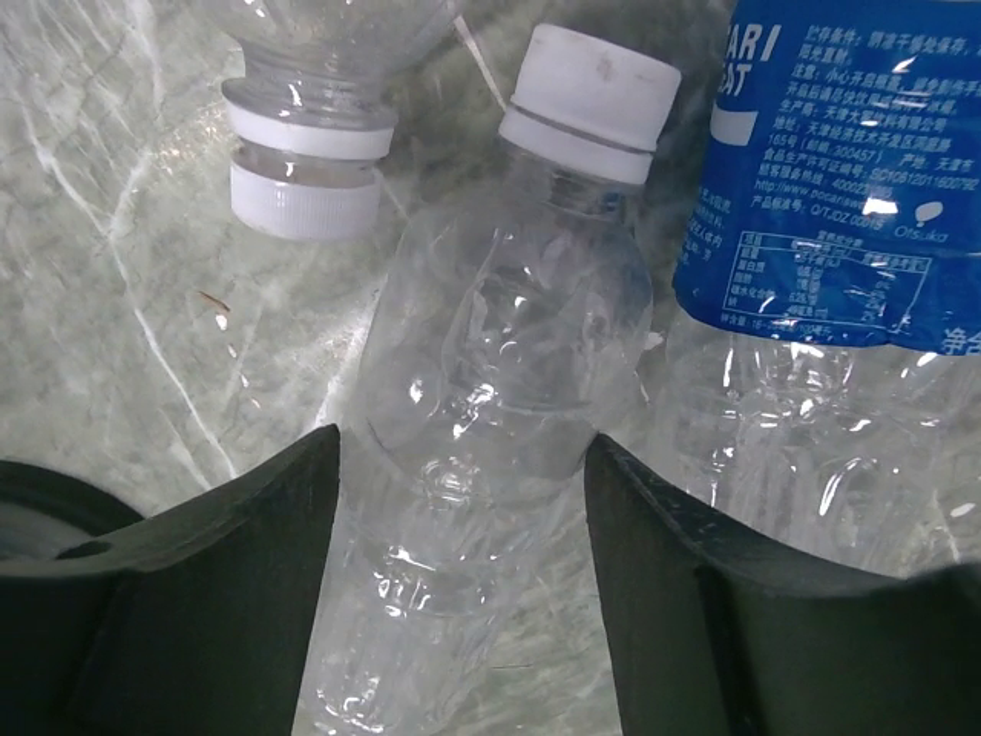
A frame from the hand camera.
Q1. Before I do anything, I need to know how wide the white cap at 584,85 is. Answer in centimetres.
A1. 2.9 cm

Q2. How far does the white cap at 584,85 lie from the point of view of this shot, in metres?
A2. It's 0.108 m away.

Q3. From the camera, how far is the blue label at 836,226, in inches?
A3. That's 4.5 in.

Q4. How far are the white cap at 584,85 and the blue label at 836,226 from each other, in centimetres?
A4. 5.5 cm

